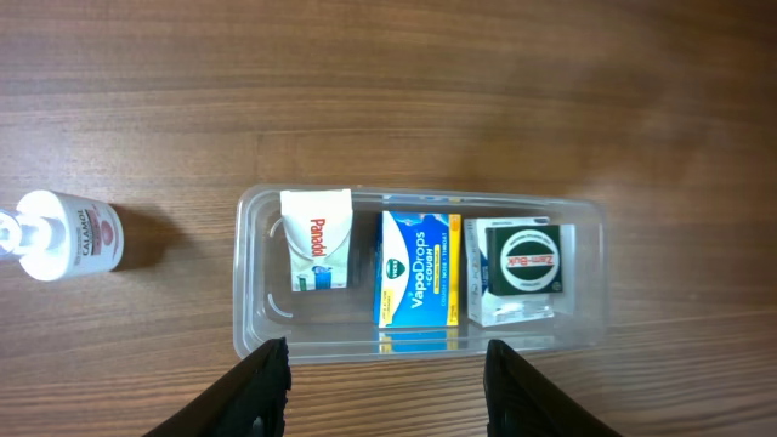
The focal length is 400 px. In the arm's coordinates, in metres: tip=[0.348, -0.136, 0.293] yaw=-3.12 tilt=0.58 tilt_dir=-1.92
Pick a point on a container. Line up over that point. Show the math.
Container: at (322, 317)
Where the gripper would land: (321, 281)
Gap right in the picture ~ 0.005 m
Gap up in the picture ~ -0.040 m
Picture right, in the arm's axes = (cos(yaw), sin(yaw)) = (cos(-3.12), sin(-3.12)) = (-1.000, -0.022)
Picture up, in the arm's axes = (-sin(yaw), cos(yaw)) = (0.022, -1.000)
Move = gap right * picture right + gap up * picture up = 0.005 * (-1.000, -0.022) + (-0.040) * (0.022, -1.000) = (-0.006, 0.040) m
Target = tip + move = (0.348, -0.136) + (-0.006, 0.040) = (0.342, -0.096) m
Distance to move = sqrt((-0.006)**2 + 0.040**2) = 0.040 m
Lined up before moving (within 0.02 m)? 0.040 >= 0.02, so no
